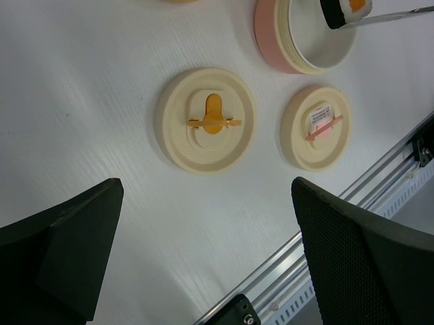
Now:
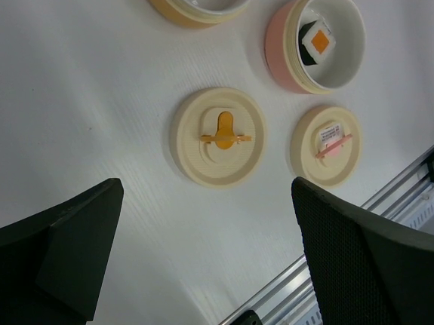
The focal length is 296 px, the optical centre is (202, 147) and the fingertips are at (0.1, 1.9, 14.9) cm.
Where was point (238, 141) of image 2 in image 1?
[227, 125]
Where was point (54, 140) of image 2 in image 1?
[29, 130]
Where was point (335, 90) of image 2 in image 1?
[327, 69]
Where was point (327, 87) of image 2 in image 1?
[319, 66]
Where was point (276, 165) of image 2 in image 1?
[266, 149]
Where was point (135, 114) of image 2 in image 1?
[116, 98]
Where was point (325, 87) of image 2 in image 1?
[317, 66]
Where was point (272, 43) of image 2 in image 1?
[262, 19]
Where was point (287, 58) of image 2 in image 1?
[279, 35]
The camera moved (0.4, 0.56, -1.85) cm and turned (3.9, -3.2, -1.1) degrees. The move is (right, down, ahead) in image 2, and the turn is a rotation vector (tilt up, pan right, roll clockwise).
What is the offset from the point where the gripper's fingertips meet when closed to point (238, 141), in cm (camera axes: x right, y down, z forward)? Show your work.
Same point in image 1: (227, 125)
Lens distortion: small
Corrected for the turn = (227, 125) rotated by (-3.9, 3.2, 1.1) degrees = (244, 146)
Disparity in x = 244 - 238 = 6 px, too small to triangulate
Depth by eye ≈ 30.8 cm
Right of the camera = (x - centre x) × depth / focal length = (238 - 202) × 30.8 / 296 = 3.7 cm
Down from the camera = (y - centre y) × depth / focal length = (141 - 147) × 30.8 / 296 = -0.6 cm
From the fingertips = (right, down, depth) - fingertips = (3.7, -0.6, 30.8) - (0.1, 1.9, 14.9) = (3.6, -2.5, 15.9) cm
Would closing now pinch that exact spot? no
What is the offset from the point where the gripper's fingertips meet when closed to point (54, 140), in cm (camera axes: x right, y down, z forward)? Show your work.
Same point in image 1: (29, 130)
Lens distortion: small
Corrected for the turn = (29, 130) rotated by (-3.9, 3.2, 1.1) degrees = (51, 147)
Disparity in y = 147 - 140 = 7 px, too small to triangulate
Depth by eye ≈ 27.4 cm
Right of the camera = (x - centre x) × depth / focal length = (54 - 202) × 27.4 / 296 = -13.7 cm
Down from the camera = (y - centre y) × depth / focal length = (140 - 147) × 27.4 / 296 = -0.6 cm
From the fingertips = (right, down, depth) - fingertips = (-13.7, -0.6, 27.4) - (0.1, 1.9, 14.9) = (-13.8, -2.5, 12.5) cm
Would closing now pinch that exact spot? no
